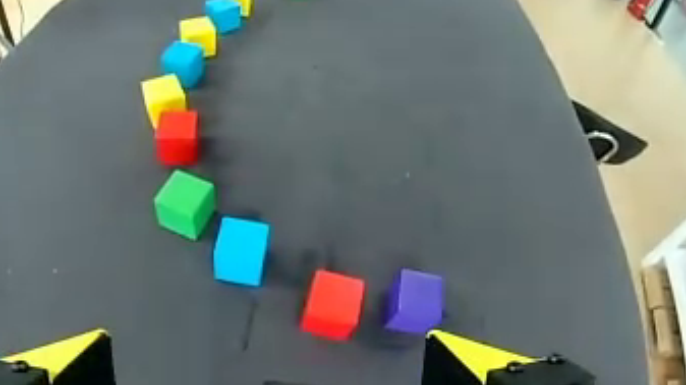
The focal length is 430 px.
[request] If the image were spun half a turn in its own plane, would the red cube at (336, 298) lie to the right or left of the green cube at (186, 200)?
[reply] left
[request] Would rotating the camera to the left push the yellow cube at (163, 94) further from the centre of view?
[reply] no
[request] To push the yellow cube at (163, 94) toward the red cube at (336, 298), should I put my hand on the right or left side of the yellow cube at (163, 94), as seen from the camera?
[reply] left
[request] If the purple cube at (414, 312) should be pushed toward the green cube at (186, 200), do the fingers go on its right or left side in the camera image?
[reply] right
